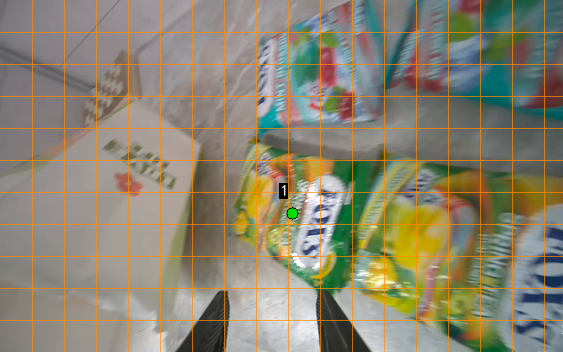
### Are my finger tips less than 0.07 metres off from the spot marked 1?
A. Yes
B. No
B

